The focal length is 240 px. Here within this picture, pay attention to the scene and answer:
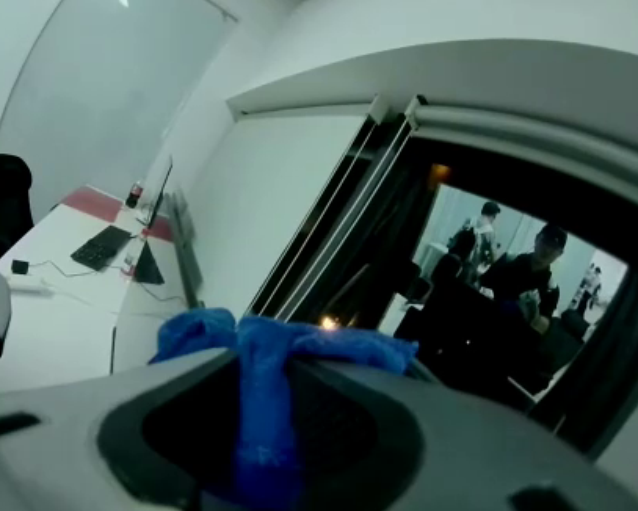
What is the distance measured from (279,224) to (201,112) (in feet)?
4.258

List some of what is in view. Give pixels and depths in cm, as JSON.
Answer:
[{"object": "cloth", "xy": [261, 386], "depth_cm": 10.2}]

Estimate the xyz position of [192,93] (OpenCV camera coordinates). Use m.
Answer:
(-0.849, -1.146, 1.275)

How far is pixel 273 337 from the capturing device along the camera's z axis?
105 millimetres

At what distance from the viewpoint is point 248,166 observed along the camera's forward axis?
1100 mm

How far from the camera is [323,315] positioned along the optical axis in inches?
31.09

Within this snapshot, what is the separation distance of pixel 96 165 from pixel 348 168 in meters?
1.672

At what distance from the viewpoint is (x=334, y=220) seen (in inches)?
30.02

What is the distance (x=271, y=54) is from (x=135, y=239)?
1337 mm

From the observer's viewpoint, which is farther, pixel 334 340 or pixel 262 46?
pixel 262 46

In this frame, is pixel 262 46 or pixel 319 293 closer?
pixel 319 293

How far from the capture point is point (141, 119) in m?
1.164

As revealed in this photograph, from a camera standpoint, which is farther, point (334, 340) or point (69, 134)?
point (69, 134)

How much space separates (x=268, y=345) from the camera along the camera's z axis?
0.341ft

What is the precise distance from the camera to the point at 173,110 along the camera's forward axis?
126.0 cm

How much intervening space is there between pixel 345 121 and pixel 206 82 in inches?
51.26

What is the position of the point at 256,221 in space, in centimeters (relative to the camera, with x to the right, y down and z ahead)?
(-24.2, -13.1, 89.0)

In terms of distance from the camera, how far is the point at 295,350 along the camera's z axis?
10.4cm
